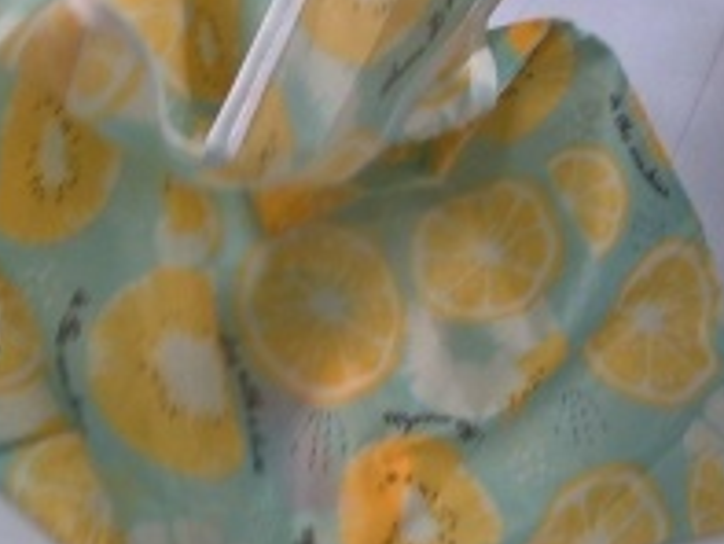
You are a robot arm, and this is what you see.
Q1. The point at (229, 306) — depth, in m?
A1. 0.209 metres

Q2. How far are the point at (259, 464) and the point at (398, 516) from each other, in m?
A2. 0.040 metres

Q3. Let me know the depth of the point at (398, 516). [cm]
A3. 20.7 centimetres

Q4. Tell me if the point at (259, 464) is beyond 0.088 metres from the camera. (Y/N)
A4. Y

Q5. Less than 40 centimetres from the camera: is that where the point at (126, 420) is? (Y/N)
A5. Y

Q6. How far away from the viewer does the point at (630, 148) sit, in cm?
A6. 22.5 centimetres

